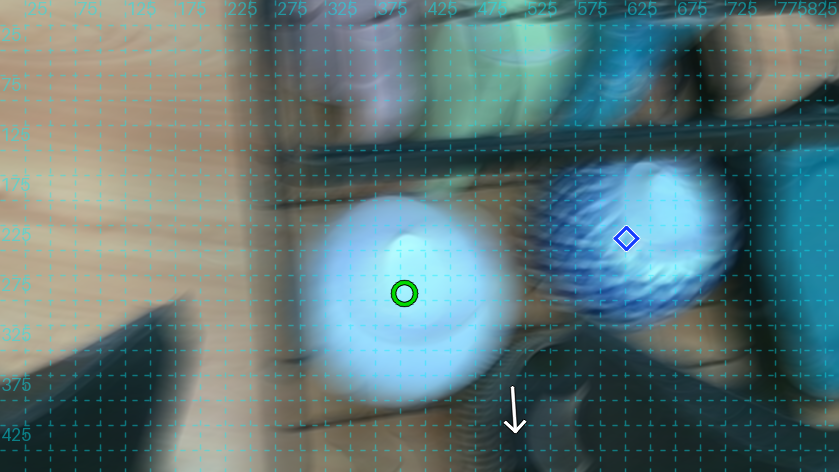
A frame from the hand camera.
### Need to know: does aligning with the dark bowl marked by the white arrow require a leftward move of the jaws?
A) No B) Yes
A

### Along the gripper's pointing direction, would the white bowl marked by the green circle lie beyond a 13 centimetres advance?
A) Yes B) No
B

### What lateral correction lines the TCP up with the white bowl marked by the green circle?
1.3 centimetres right.

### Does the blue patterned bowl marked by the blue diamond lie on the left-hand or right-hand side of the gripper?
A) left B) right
B

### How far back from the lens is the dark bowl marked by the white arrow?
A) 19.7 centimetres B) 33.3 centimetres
B

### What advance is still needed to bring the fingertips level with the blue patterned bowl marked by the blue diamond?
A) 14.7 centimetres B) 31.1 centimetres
A

